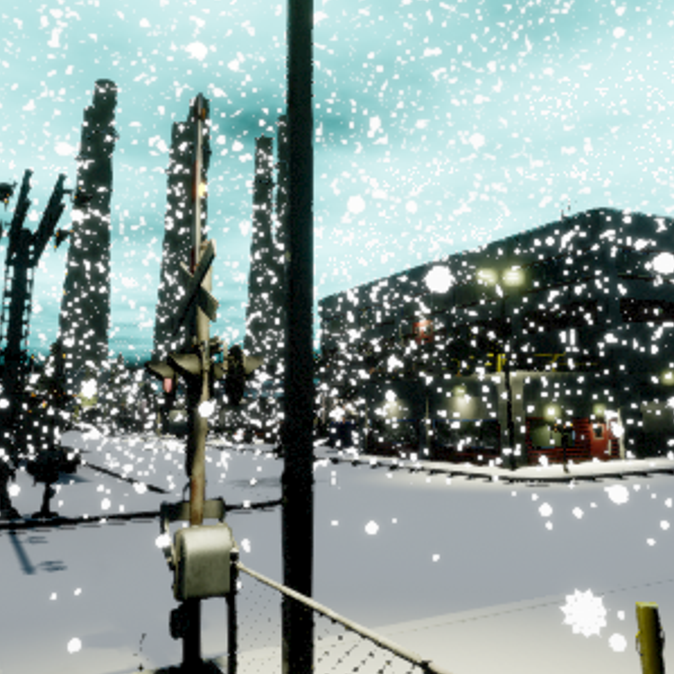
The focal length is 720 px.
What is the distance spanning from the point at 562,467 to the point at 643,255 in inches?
625

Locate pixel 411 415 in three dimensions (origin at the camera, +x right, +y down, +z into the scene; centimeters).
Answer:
(498, 476, 4738)

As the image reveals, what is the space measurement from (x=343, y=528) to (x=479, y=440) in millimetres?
20791

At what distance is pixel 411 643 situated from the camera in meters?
10.3

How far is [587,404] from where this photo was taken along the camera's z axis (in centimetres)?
4096

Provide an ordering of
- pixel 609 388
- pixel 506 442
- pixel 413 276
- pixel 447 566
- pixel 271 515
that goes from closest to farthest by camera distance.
pixel 447 566
pixel 271 515
pixel 506 442
pixel 609 388
pixel 413 276

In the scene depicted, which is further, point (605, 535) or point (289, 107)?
point (605, 535)

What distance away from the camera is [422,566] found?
644 inches

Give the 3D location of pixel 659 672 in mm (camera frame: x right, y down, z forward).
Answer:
(3023, 3052, 7055)

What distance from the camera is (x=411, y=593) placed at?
14.1 metres

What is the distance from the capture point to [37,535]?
22312 mm

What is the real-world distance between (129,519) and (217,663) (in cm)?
1574

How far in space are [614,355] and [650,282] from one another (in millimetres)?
6096

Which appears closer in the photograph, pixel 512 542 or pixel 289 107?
pixel 289 107

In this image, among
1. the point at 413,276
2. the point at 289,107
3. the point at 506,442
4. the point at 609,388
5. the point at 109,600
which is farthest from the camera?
the point at 413,276

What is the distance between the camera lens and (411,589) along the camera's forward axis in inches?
567

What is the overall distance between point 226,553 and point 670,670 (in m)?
5.36

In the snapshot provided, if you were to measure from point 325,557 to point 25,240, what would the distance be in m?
14.7

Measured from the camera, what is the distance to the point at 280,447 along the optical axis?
54466mm

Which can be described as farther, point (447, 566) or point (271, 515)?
point (271, 515)

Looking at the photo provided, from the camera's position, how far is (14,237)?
813 inches

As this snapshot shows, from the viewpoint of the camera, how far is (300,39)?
5919 millimetres

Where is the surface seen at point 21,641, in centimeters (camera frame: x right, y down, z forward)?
(-473, 449, 1203)
